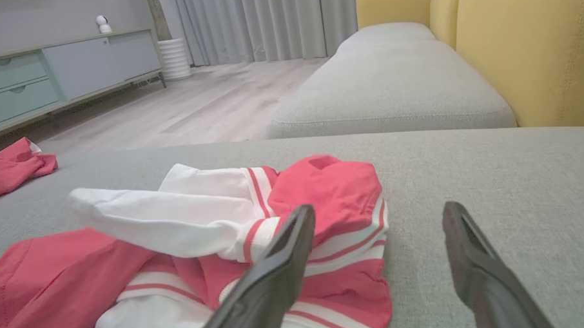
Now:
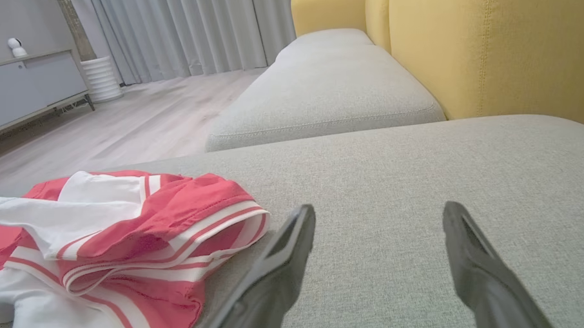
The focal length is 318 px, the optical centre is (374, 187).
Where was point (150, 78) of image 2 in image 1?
[217, 61]
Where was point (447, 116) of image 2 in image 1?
[519, 121]
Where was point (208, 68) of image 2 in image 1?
[271, 55]
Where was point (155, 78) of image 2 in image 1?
[222, 62]
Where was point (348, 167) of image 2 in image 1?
[419, 170]
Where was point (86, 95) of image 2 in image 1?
[160, 73]
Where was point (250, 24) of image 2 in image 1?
[314, 14]
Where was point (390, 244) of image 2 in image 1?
hidden
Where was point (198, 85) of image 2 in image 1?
[260, 71]
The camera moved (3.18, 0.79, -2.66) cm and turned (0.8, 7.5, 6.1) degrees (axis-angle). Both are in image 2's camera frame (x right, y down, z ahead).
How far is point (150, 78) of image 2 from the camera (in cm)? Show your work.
Match in image 1: (217, 61)
Lens distortion: small
Corrected for the turn = (217, 61) rotated by (-0.8, -7.5, -6.1) degrees = (149, 77)
Parallax in x = 149 − 150 = -1 px, too small to triangulate
Depth ≈ 353.9 cm
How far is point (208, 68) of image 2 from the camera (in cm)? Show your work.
Match in image 1: (271, 55)
Lens distortion: small
Corrected for the turn = (271, 55) rotated by (-0.8, -7.5, -6.1) degrees = (209, 67)
Parallax in x = 209 − 208 = 1 px, too small to triangulate
Depth ≈ 355.6 cm
